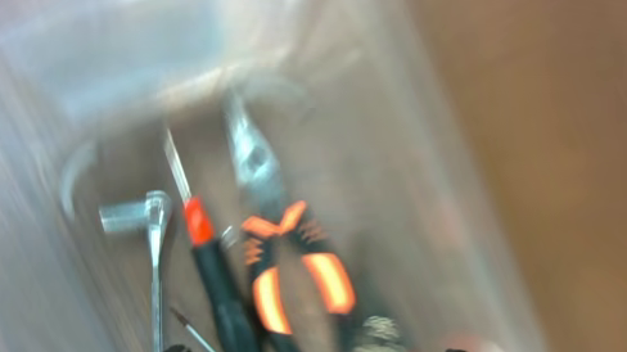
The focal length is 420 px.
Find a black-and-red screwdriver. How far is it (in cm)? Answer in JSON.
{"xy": [231, 317], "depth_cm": 22.6}
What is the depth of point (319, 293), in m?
0.245
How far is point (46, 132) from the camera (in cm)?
21.8
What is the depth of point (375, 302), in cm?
25.2
